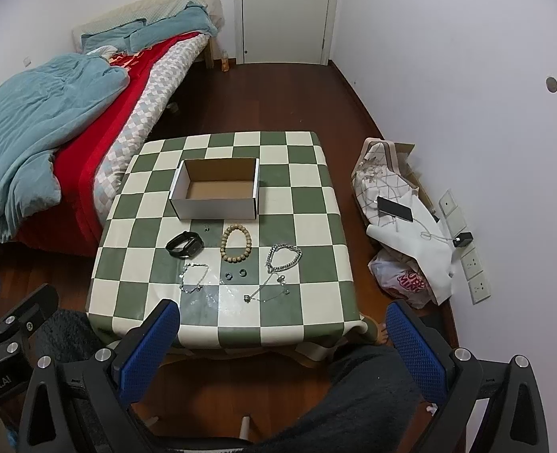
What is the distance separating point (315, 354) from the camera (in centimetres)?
45.9

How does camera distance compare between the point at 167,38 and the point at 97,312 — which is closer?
the point at 97,312

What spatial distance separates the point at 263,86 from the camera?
175.4 cm

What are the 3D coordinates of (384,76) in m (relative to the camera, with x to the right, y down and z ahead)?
(0.621, -0.888, 1.162)

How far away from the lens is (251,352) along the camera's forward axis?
462 millimetres

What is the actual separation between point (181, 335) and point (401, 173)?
1.035 meters

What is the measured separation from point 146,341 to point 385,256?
90.3cm

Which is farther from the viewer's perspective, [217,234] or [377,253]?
[377,253]

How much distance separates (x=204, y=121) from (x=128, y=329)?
141.3 centimetres

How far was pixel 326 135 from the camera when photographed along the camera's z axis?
1.406 meters

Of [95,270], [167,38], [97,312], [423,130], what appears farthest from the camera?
[167,38]

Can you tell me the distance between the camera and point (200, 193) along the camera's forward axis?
21.84 inches

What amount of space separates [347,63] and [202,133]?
133.9 cm

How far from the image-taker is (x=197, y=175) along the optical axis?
0.561 metres

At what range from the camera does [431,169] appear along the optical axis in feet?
2.926

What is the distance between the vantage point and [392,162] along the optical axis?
95.3 centimetres

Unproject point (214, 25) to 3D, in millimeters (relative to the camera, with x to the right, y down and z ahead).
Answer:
(-544, -1669, 1487)

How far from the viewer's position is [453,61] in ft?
1.968

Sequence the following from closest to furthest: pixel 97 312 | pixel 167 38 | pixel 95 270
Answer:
pixel 97 312, pixel 95 270, pixel 167 38

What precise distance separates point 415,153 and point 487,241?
22.57 inches

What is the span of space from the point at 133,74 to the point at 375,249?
144.8cm

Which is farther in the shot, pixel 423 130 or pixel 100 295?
pixel 423 130

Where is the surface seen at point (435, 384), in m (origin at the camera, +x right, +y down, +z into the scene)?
(0.053, 0.053, 0.057)
